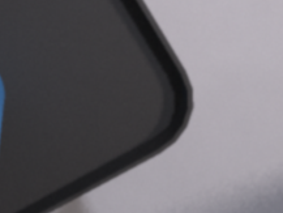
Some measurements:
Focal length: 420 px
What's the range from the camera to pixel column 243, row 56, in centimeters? 26.6
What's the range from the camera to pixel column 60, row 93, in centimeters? 25.7
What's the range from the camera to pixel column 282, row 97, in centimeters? 28.0
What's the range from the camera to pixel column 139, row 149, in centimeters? 27.4
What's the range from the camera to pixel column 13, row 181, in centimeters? 27.9
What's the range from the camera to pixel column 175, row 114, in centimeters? 27.3
